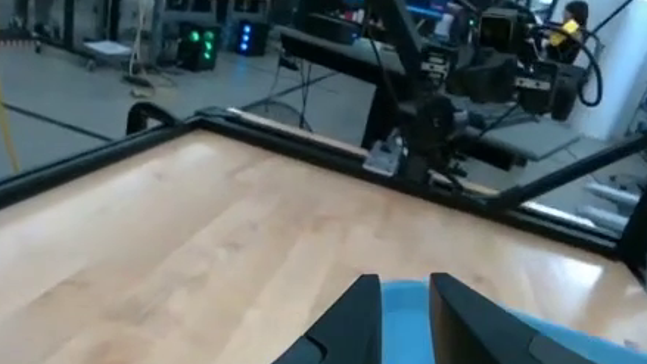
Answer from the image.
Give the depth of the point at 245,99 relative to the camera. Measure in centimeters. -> ~500.2 cm
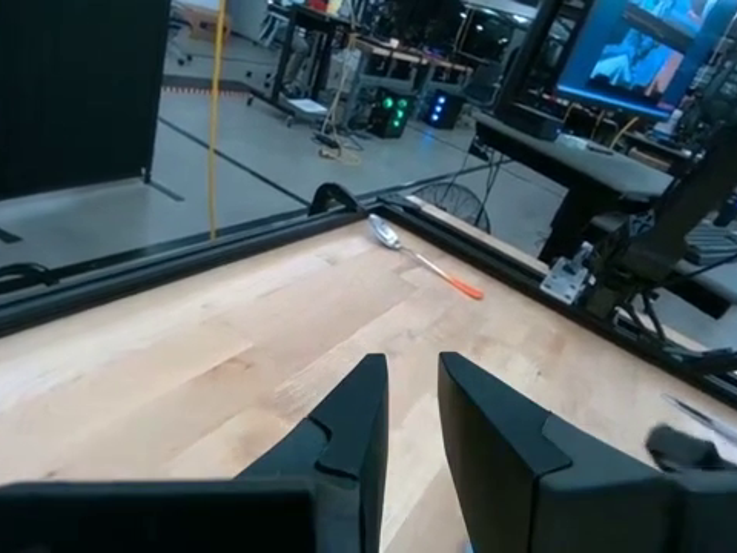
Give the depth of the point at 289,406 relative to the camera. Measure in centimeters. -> ~40.5 cm
